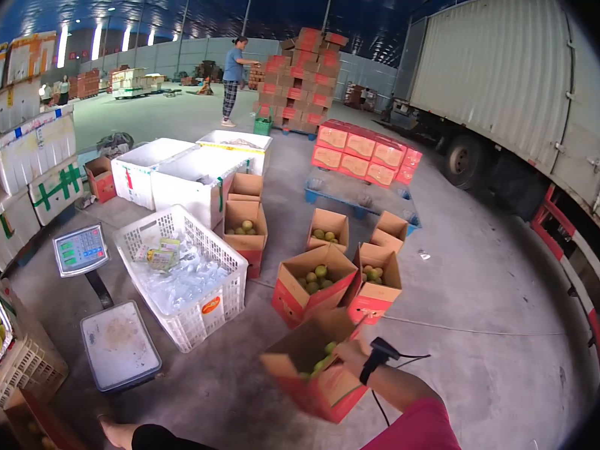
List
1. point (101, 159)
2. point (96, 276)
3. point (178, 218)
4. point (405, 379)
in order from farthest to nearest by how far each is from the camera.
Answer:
point (101, 159)
point (178, 218)
point (96, 276)
point (405, 379)

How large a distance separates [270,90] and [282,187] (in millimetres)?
1726

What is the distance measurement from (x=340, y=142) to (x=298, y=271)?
1381mm

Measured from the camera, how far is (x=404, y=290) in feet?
3.784

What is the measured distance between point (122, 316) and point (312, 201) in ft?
4.694

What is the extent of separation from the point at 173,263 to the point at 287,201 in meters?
1.032

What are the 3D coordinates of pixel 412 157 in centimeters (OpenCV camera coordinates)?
(117.1, -68.6, 211.2)

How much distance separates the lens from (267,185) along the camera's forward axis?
1.922 meters

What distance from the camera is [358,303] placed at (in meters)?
0.914

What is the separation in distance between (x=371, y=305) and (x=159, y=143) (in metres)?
1.789

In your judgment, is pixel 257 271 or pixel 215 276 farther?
pixel 257 271

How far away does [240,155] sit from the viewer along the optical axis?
5.339 feet

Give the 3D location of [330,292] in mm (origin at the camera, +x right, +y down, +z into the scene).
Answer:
(106, 235, 779)

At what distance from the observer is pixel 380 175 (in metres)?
1.920

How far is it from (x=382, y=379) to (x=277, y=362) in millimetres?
289

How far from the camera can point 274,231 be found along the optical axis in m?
1.418

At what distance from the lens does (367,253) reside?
112.9 centimetres

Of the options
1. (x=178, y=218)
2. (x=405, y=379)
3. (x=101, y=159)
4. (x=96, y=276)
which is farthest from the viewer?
(x=101, y=159)

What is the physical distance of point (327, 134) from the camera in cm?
187.9

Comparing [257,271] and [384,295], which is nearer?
[384,295]

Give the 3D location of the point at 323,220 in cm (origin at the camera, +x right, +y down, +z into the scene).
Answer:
(12.0, -2.5, 119.6)

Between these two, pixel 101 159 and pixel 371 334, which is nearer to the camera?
pixel 371 334

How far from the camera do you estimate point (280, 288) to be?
2.881 ft
